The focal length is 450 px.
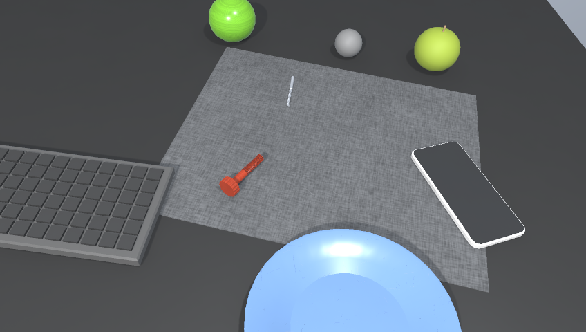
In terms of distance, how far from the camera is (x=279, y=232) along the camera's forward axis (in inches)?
20.40

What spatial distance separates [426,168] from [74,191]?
0.426 meters

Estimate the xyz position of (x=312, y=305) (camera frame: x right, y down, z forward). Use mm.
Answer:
(20, 141, 459)

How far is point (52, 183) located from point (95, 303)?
0.158 metres

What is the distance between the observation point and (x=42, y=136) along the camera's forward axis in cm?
59.0

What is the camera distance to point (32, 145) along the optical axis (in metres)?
0.579

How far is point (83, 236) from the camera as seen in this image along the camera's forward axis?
477 millimetres

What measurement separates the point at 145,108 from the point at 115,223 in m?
0.204

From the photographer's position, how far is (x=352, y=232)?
499mm

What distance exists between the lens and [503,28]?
33.32 inches

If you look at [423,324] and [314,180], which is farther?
[314,180]

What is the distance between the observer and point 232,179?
533 mm

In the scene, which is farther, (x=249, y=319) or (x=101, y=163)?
(x=101, y=163)

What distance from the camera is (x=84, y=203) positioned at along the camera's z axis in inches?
19.90

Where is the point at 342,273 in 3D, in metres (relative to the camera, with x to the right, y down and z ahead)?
(0.053, 0.115, 0.484)

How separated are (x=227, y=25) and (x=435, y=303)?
50.2 centimetres

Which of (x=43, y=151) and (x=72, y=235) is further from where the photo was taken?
(x=43, y=151)

